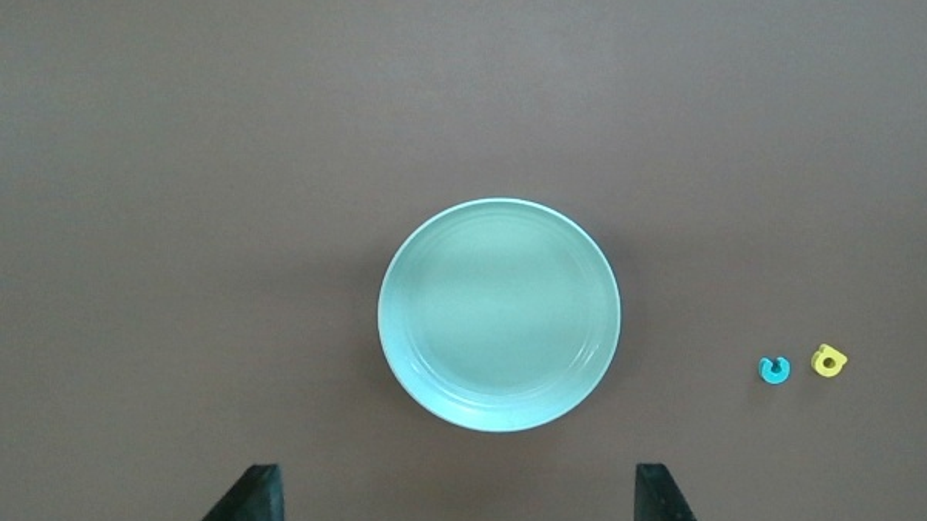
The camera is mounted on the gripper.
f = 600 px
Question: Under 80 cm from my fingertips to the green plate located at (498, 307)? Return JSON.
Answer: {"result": true}

